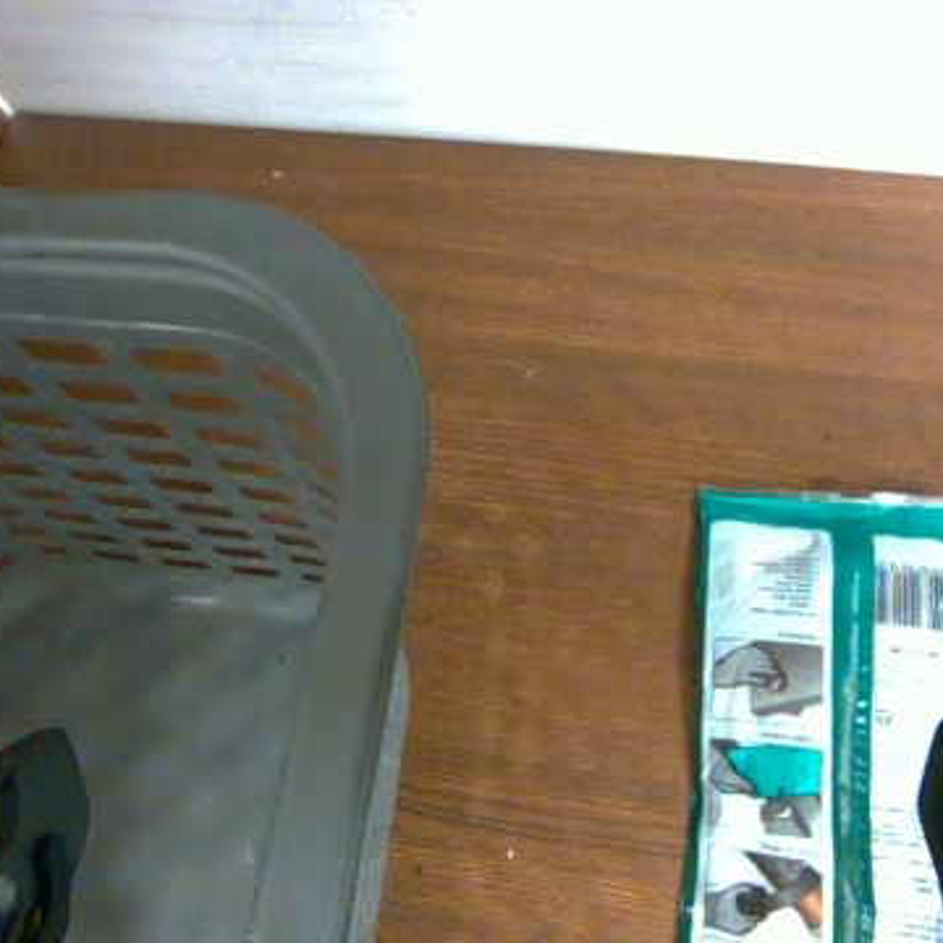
1. If you cut the picture in two and binned the half with the barcode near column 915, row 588, which half, left or right, did you bin?
Right
2. Taking x to grow rightward, would the offset dx = x_object - x_centre for the barcode be positive or negative?
Positive
3. To bring the packet near column 847, row 577 and the gripper together by moving only the packet near column 847, row 577, which way should it go in the camera view: left or right?
Left
4. Which sideways direction, right or left, would bring the gripper nearer to the packet near column 847, row 577 as the camera sees it?
Right
